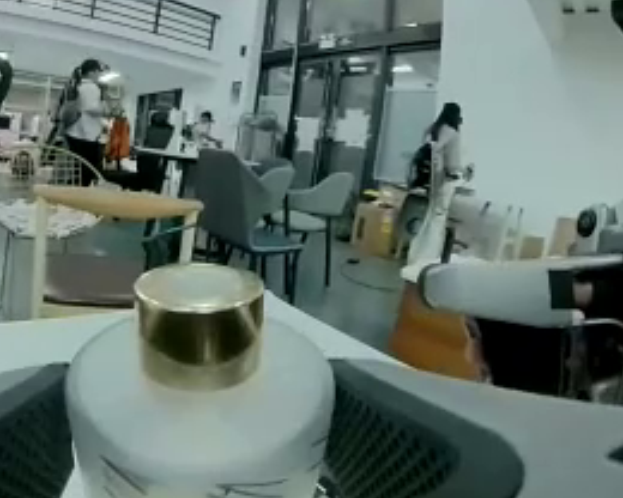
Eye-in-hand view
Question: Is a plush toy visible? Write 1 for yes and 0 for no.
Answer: 0

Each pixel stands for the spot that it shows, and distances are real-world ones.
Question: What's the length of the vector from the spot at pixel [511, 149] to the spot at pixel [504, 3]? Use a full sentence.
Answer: distance from the spot at pixel [511, 149] to the spot at pixel [504, 3] is roughly 5.2 ft

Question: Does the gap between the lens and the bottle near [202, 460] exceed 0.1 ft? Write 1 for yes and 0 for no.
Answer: 1

